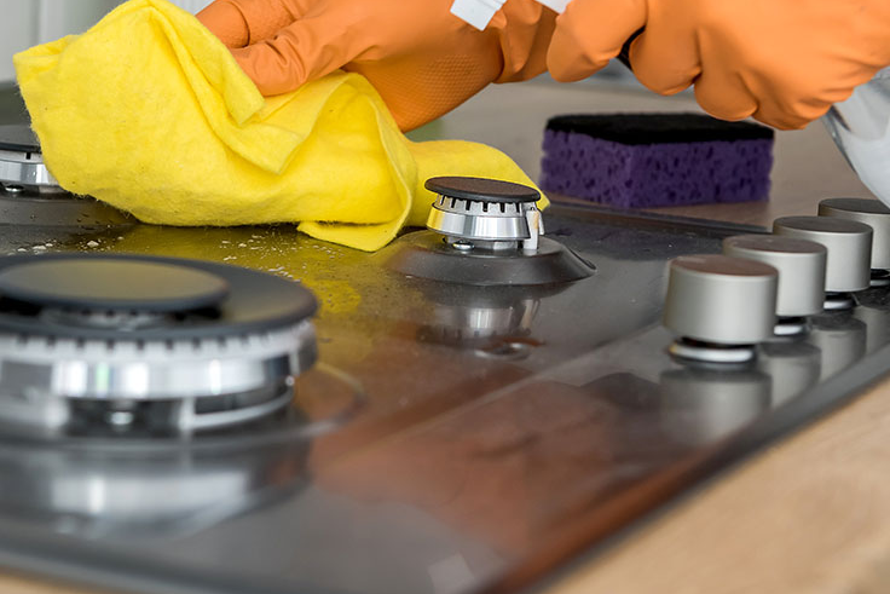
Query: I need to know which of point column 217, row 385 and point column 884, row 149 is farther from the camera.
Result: point column 884, row 149
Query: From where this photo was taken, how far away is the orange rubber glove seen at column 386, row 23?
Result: 1012 mm
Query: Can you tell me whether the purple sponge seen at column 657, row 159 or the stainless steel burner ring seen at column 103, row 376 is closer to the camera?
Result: the stainless steel burner ring
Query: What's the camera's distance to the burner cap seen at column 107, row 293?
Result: 702 mm
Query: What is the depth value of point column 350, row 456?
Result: 691 mm
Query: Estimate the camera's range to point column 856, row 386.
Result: 791 mm
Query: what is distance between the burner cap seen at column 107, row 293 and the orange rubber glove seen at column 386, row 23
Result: 338 mm
